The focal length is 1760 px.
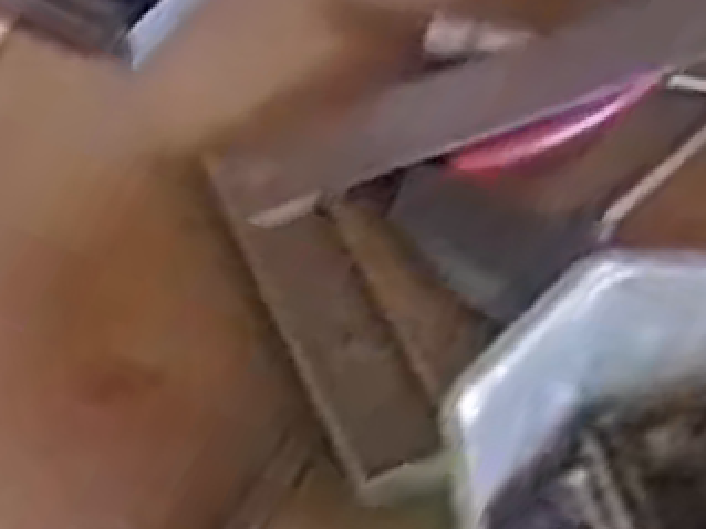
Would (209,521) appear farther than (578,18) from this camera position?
No

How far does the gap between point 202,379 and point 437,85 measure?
0.361 feet

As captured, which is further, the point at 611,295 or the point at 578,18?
the point at 578,18

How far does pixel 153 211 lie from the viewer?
1.613 ft

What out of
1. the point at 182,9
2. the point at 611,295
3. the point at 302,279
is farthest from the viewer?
the point at 182,9

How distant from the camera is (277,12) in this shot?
1.765 ft

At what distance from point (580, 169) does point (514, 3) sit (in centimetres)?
6.1

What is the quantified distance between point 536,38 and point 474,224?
65 millimetres

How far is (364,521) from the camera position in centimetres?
43.2

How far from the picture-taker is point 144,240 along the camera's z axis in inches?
19.15

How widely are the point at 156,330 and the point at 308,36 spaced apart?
0.111 metres

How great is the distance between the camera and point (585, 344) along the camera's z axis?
1.390 feet

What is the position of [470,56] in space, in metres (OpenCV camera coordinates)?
(0.033, -0.060, 0.513)

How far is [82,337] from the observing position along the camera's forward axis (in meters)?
0.475

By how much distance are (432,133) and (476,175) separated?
17mm

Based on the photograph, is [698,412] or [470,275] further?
[470,275]

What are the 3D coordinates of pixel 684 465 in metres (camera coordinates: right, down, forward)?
(0.074, 0.045, 0.430)

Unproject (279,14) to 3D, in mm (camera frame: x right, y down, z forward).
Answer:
(-22, -76, 537)

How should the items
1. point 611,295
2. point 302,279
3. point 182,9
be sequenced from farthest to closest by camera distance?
point 182,9
point 302,279
point 611,295

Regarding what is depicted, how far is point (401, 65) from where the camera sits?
1.680 feet

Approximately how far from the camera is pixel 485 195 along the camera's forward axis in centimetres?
48.8

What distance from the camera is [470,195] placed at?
0.488 metres
